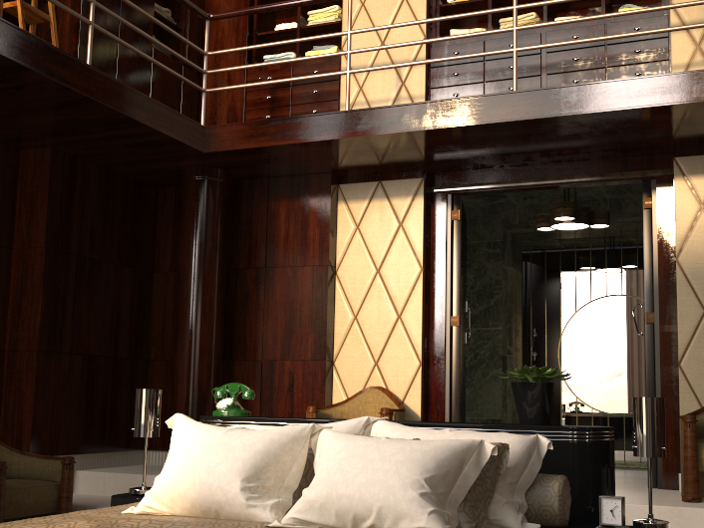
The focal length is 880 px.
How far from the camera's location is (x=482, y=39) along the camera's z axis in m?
5.65

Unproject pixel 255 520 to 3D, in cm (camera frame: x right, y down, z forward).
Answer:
(-26, 71, 242)

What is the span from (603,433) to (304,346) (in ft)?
9.86

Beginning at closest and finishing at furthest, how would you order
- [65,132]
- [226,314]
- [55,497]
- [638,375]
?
[55,497] → [65,132] → [226,314] → [638,375]

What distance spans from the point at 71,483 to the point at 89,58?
216 centimetres

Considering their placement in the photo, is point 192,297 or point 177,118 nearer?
point 177,118

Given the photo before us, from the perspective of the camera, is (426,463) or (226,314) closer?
(426,463)

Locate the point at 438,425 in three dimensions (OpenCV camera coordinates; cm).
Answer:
(30, 56, 301)

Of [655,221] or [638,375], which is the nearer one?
[655,221]

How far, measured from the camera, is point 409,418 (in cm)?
539

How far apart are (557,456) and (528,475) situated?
25 centimetres

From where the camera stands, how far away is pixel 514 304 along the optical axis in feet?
23.2

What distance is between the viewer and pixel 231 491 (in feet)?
8.02

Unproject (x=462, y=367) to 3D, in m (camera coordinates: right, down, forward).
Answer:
(0.72, 0.67, 5.74)

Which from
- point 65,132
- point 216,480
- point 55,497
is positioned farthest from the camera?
point 65,132

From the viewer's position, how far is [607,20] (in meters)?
5.34

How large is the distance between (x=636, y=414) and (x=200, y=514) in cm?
132

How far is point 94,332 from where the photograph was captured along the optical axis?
5609 millimetres

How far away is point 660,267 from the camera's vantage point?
5.05 metres

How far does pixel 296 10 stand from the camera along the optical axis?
6.61 metres

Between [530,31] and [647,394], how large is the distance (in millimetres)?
2331

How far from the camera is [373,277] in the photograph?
18.5 ft

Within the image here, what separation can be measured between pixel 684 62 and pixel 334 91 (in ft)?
7.36
